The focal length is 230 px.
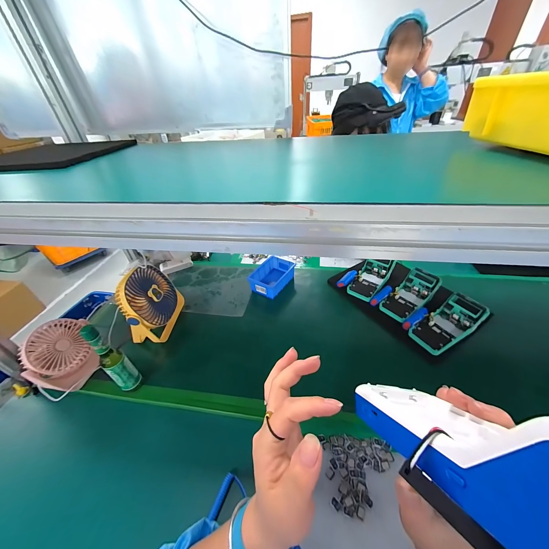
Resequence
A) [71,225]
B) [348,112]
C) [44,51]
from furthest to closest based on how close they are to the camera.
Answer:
[348,112], [44,51], [71,225]

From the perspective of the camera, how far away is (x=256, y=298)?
0.703 meters

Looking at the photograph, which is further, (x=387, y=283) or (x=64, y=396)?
(x=387, y=283)

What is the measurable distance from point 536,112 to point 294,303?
555mm

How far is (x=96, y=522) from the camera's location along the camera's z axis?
53.8 centimetres

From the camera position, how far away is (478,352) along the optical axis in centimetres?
57.1

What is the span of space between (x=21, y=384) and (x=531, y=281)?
1.364 meters

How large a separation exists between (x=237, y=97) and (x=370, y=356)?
696 mm

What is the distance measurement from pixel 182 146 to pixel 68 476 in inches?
36.85

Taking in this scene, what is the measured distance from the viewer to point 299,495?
157mm

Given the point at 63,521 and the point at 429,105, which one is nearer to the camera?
the point at 63,521

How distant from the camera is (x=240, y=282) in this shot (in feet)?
2.526

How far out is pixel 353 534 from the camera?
323 mm

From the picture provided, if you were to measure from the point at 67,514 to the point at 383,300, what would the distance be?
0.881 m

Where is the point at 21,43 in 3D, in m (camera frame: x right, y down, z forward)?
(-0.548, -0.500, 0.501)

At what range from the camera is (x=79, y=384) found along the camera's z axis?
0.488m

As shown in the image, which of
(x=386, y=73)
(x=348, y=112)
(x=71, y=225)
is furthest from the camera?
(x=386, y=73)

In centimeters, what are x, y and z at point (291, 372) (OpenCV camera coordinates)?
(1.6, 9.2, 21.8)

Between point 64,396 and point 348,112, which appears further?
point 348,112

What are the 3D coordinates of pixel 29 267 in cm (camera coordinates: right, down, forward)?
(-192.3, -5.6, 181.5)

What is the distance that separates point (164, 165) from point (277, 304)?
61.4cm

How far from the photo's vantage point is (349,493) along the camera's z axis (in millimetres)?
355

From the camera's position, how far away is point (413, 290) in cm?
65.1
